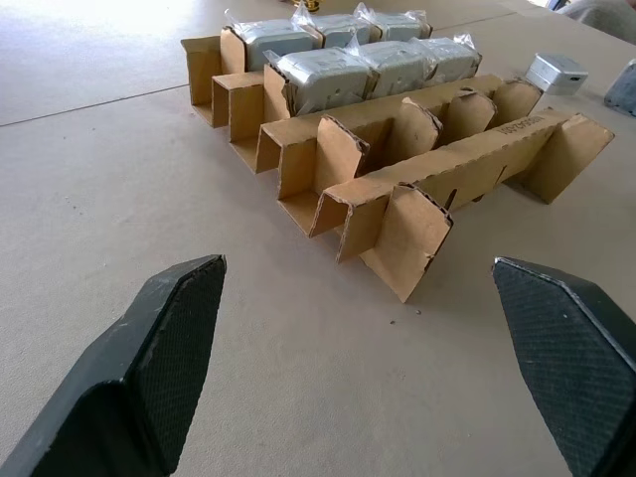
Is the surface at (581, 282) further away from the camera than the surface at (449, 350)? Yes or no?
no
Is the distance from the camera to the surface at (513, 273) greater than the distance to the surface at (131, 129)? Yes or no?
no
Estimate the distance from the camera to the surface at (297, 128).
roughly 7.5 inches
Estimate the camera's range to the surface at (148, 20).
roughly 12.3 inches
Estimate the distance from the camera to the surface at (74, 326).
roughly 5.5 inches
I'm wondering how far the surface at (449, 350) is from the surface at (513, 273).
roughly 3.3 inches
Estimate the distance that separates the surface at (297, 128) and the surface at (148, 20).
roughly 8.4 inches
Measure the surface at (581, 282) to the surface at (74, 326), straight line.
roughly 6.1 inches
